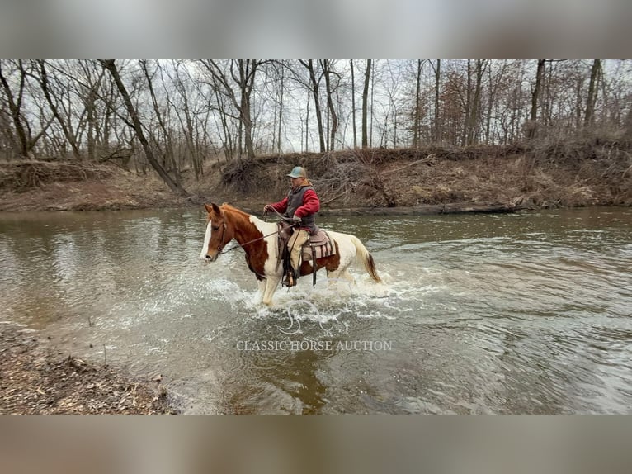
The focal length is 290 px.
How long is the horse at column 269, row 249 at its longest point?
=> roughly 2.26 meters
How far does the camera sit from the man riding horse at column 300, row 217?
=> roughly 3.49 meters
